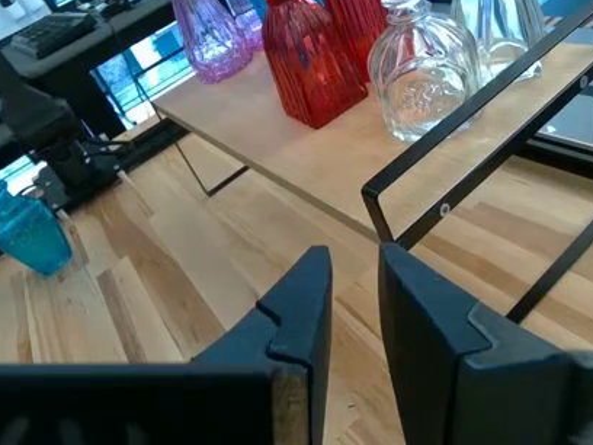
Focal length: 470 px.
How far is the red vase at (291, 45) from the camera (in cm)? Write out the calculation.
Real span ≈ 5.3 cm
Opposite edges: (267, 58), (333, 25)
Span in pixels = √((333 - 267)² + (58 - 25)²) = 74 px
Distance from the camera = focal length × real span / span in pixels = 470 × 5.3 / 74 = 33.7 cm
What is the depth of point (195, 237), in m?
0.561
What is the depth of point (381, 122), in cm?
32.3
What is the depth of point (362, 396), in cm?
33.4
